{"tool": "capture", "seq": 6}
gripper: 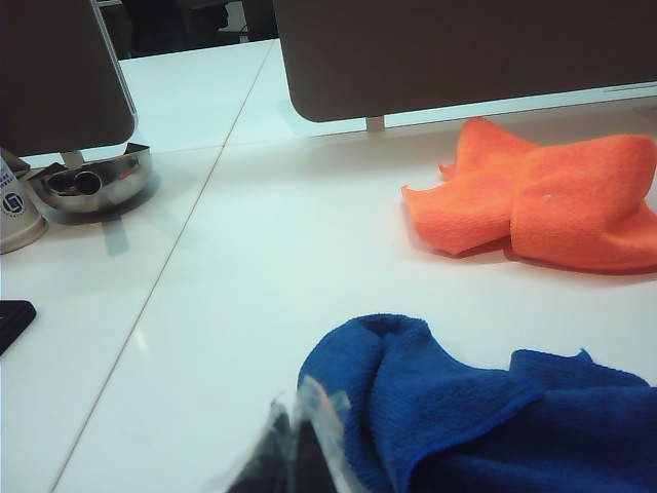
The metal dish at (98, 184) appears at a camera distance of 46 cm.
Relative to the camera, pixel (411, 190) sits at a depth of 42 cm.
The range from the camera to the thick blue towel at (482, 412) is 19 cm.
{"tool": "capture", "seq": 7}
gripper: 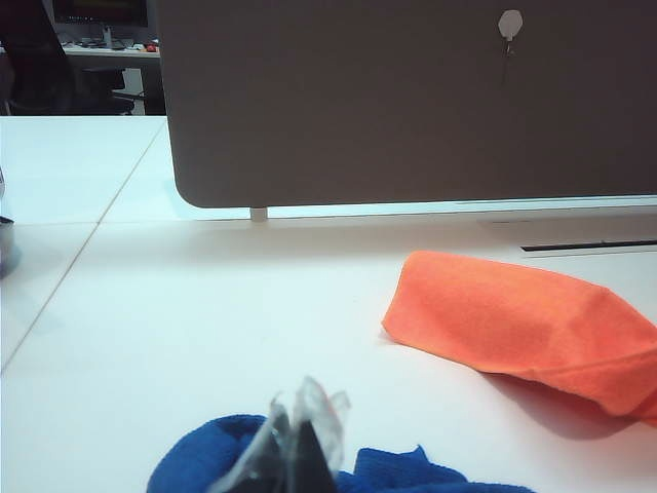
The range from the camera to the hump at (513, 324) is 34 cm.
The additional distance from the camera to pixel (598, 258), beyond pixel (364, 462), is 30 cm.
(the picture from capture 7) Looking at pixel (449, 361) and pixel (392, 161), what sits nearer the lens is pixel (449, 361).
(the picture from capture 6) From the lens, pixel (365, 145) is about 56 cm away.
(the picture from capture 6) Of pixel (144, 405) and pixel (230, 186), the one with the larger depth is pixel (230, 186).
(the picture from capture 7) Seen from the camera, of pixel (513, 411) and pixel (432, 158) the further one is pixel (432, 158).
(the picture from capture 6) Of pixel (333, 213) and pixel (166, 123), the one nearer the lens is pixel (333, 213).
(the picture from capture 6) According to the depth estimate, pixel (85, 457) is 25 cm from the camera.
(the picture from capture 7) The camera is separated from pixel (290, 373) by 36 cm.
